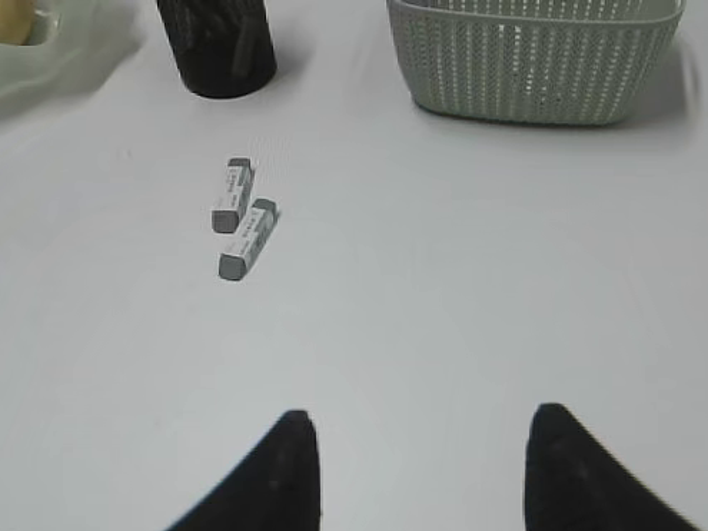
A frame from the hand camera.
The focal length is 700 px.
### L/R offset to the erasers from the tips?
Left: 11.7 centimeters

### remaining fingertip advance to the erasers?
About 34.7 centimeters

